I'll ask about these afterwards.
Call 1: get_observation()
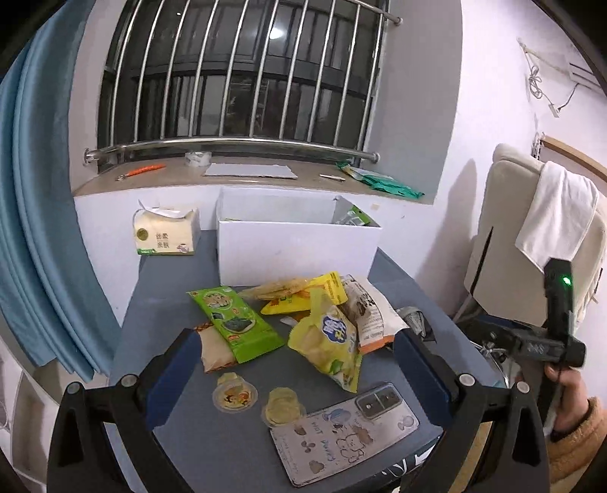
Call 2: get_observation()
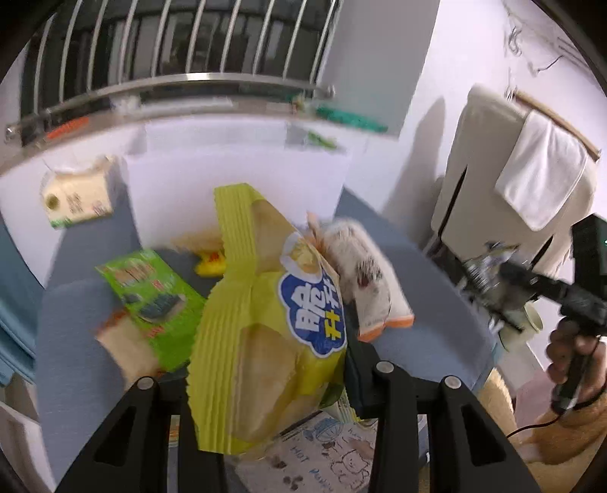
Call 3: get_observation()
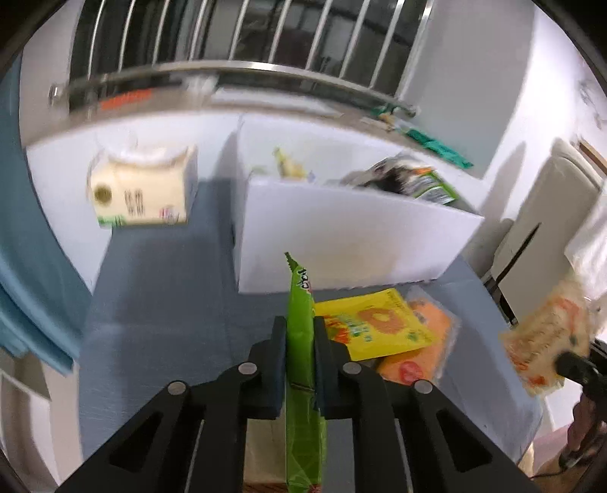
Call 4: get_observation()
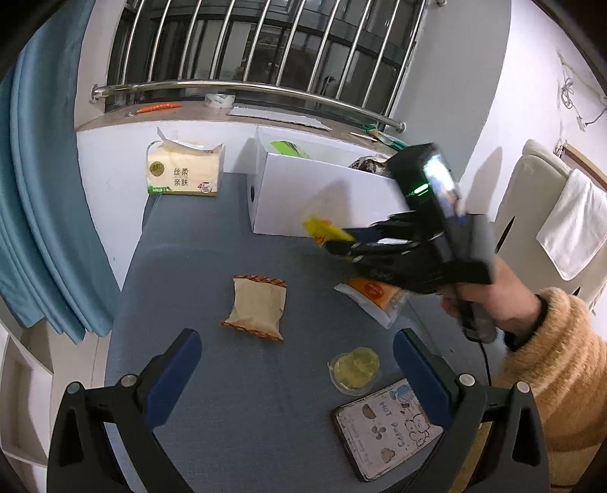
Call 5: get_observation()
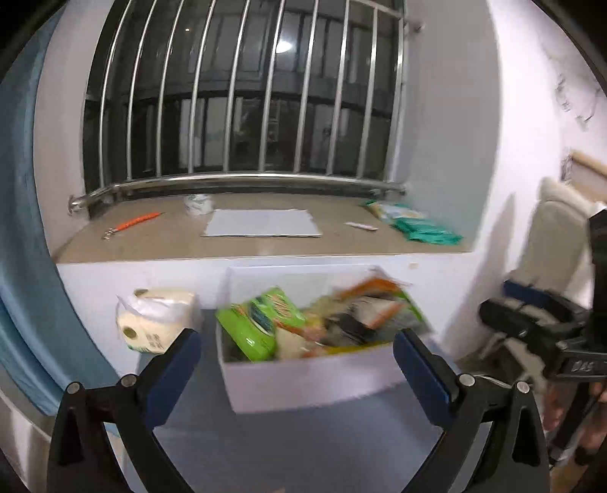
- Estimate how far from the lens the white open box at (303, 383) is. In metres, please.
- 0.250 metres
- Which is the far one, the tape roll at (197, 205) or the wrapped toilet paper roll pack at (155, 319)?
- the tape roll
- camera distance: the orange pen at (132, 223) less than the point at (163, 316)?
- no
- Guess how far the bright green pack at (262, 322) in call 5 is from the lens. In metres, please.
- 0.291 metres
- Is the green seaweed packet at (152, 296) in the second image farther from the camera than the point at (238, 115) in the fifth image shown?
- no
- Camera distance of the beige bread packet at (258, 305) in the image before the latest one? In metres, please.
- 0.212 metres
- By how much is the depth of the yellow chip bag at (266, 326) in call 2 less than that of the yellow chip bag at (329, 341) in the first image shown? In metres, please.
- 0.164 metres
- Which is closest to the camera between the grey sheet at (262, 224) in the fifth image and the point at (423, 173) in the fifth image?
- the grey sheet at (262, 224) in the fifth image
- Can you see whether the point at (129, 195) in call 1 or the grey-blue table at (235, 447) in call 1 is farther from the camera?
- the point at (129, 195) in call 1
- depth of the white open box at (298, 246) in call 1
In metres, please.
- 0.374 metres
